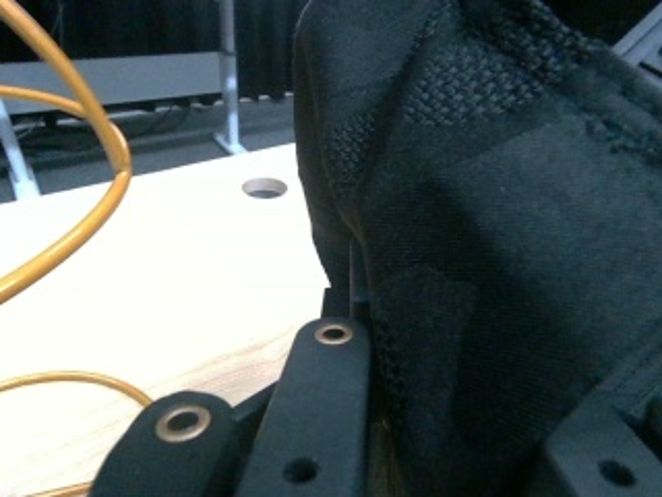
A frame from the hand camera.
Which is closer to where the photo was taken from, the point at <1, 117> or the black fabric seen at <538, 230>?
The black fabric seen at <538, 230>
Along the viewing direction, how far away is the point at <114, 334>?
316 mm
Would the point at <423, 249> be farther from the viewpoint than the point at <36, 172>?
No
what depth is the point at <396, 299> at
70 mm
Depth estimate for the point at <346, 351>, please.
75 mm
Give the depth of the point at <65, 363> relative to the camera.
294 mm
